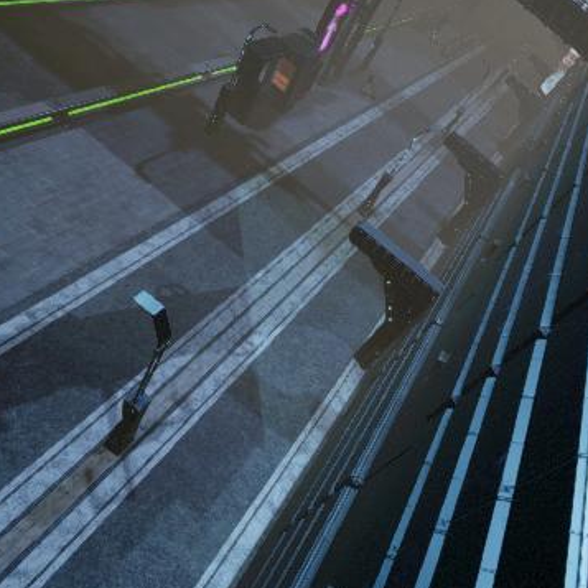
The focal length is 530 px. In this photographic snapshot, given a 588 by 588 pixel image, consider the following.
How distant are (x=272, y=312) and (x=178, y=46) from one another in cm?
1932

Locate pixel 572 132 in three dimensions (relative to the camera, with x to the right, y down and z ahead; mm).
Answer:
(9431, -5394, 17355)

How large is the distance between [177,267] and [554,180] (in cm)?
1274

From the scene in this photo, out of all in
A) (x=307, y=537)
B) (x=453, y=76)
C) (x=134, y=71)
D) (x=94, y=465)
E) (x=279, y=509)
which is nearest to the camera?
(x=307, y=537)

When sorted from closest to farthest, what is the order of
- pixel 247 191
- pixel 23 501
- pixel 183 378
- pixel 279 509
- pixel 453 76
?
1. pixel 23 501
2. pixel 279 509
3. pixel 183 378
4. pixel 247 191
5. pixel 453 76

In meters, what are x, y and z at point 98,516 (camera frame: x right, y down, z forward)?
(-4.79, 5.56, 13.24)

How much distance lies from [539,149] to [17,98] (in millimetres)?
22486

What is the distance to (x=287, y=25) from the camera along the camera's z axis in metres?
41.1

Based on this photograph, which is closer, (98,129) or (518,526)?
(518,526)

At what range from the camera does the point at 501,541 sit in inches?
161

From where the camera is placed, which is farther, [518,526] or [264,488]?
[264,488]

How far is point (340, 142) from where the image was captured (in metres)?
31.2

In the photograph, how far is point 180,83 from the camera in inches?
1145

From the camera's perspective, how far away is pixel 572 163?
13.0 meters

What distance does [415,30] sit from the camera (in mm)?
52469

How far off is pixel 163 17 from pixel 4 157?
59.0 ft

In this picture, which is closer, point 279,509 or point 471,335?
point 471,335

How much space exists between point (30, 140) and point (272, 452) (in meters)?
15.2

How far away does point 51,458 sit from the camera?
13711 millimetres

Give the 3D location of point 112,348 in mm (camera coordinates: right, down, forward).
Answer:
(-5354, 1716, 16442)

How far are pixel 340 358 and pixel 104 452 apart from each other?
918cm

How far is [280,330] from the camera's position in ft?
65.1

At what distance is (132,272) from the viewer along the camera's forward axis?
18.6m
